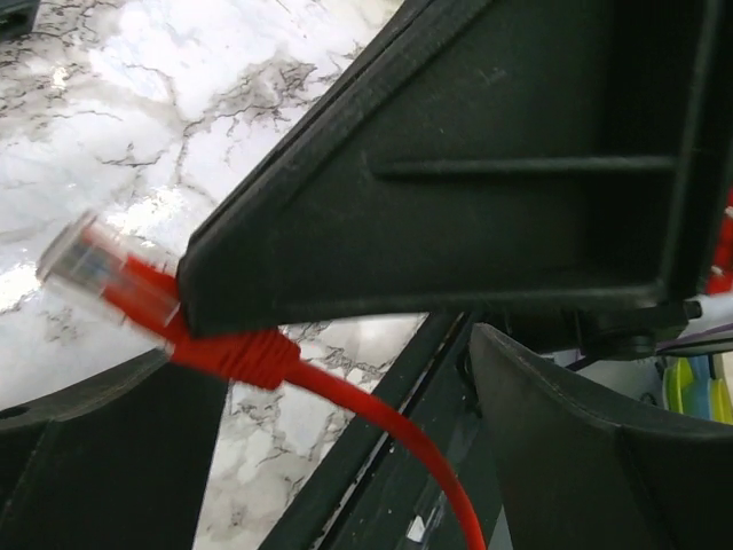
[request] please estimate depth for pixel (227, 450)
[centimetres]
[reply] 22.3 centimetres
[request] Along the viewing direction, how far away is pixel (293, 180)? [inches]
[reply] 2.5 inches
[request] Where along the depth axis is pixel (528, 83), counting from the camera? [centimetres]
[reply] 7.2 centimetres
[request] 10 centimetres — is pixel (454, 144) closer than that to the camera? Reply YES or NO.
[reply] YES
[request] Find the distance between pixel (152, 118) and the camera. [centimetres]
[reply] 23.9 centimetres
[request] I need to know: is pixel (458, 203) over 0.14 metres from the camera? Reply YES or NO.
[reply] NO
